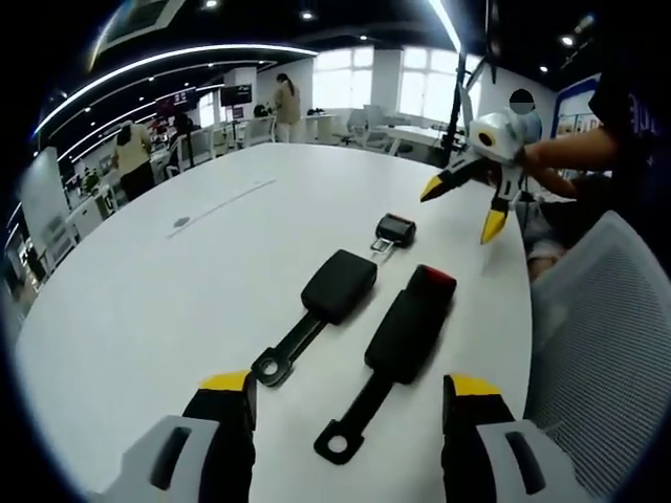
Prompt: Need depth of the spot at (435, 121) from the camera. In mm, please. Digits only.
Response: 3213

Prompt: Can you measure the spot at (439, 175) to the spot at (442, 348) in mm? Digits only.
Response: 254

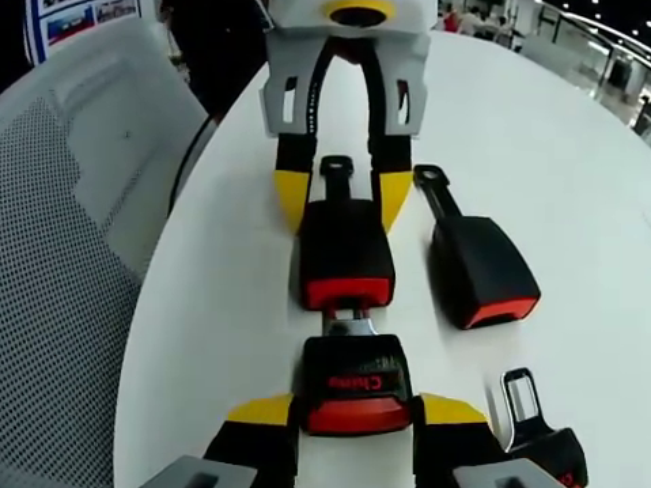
Prompt: Need depth of the spot at (214, 254) from the camera. In mm, please. Digits only.
Response: 201

Prompt: Can you measure the spot at (318, 84) to the spot at (567, 316) in mm? Digits only.
Response: 231

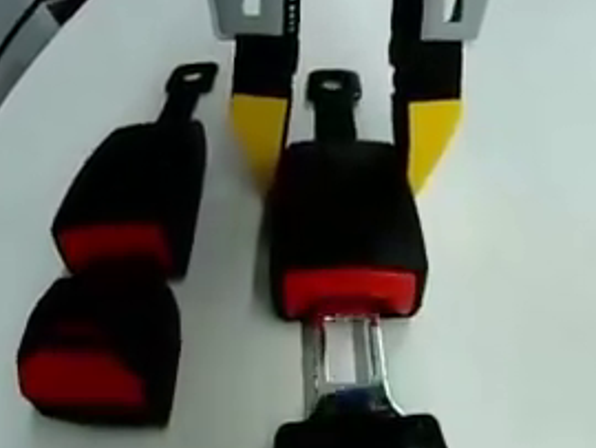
Prompt: Need depth of the spot at (458, 230) from the camera. In mm, please. Digits only.
Response: 193

Prompt: Can you measure the spot at (519, 354) to the spot at (3, 241) in mm? Digits only.
Response: 236

